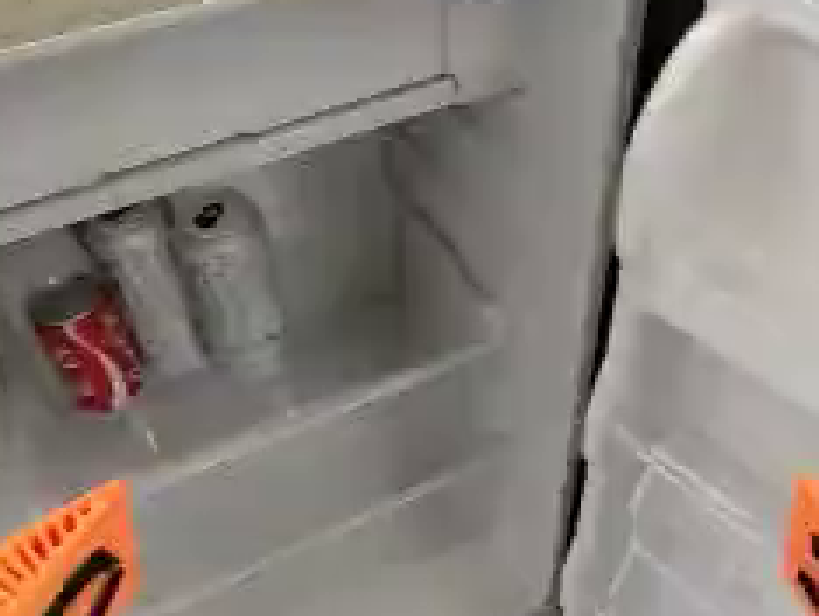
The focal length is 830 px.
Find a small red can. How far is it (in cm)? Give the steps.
Position in the image: (82, 327)
Edges: (63, 283), (114, 410)
Apparent span = √((114 - 63)² + (410 - 283)²) = 137 px
Actual span ≈ 10.3 cm
Distance = focal length × actual span / apparent span = 830 × 10.3 / 137 = 62.4 cm
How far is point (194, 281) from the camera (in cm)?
59.6
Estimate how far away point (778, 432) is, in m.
0.42
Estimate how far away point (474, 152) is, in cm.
64.0
